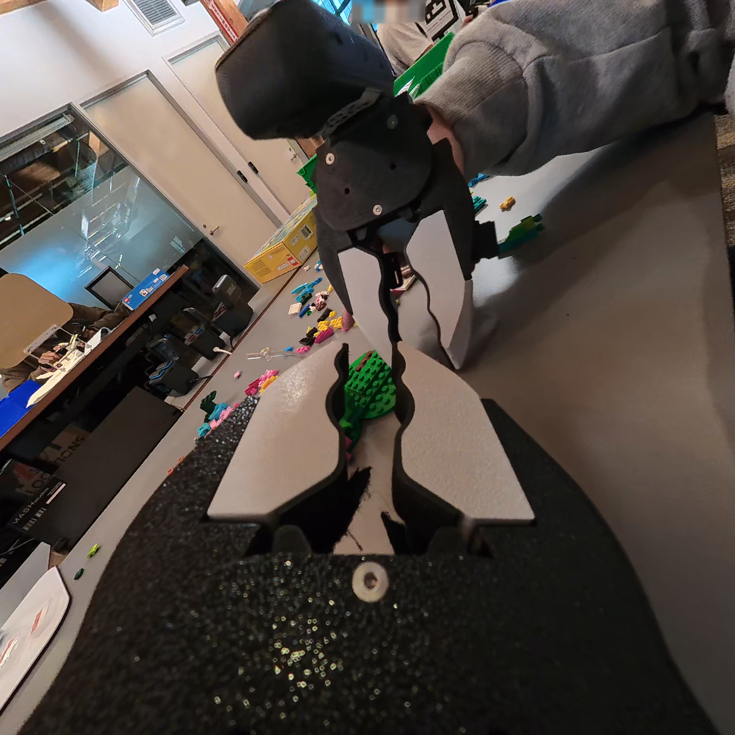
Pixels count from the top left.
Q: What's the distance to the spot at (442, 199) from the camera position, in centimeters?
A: around 16.8 centimetres
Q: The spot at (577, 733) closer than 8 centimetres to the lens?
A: yes
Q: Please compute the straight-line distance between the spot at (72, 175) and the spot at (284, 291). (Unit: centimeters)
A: around 402.8 centimetres
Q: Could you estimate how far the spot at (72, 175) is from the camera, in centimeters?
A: around 302.3 centimetres
